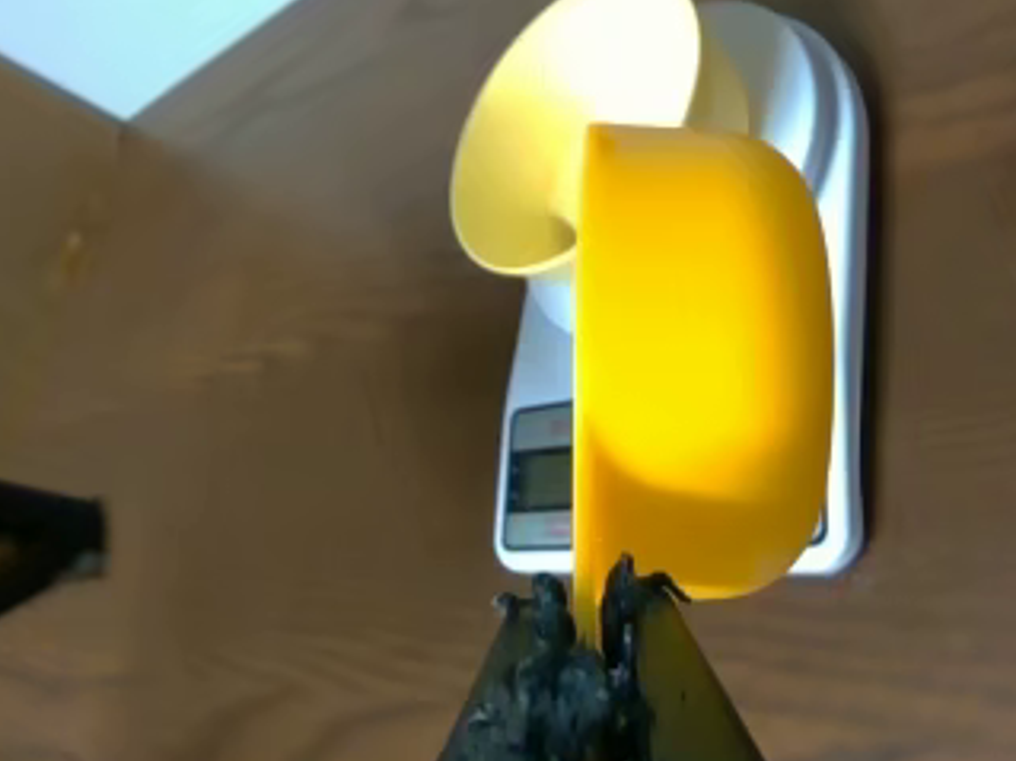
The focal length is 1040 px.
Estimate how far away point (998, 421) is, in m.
0.30
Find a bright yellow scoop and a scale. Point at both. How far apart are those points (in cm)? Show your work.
Bright yellow scoop: pixel (702, 460), depth ≈ 10.9 cm
Scale: pixel (801, 84), depth ≈ 35.6 cm
Difference across the image ≈ 11.4 cm
Depth difference = 35.6 - 10.9 = 24.7 cm
Total distance = sqrt(difference across the image^2 + depth difference^2) = sqrt(11.4^2 + 24.7^2) = 27.2 cm
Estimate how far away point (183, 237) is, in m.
0.83
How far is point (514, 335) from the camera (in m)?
0.47
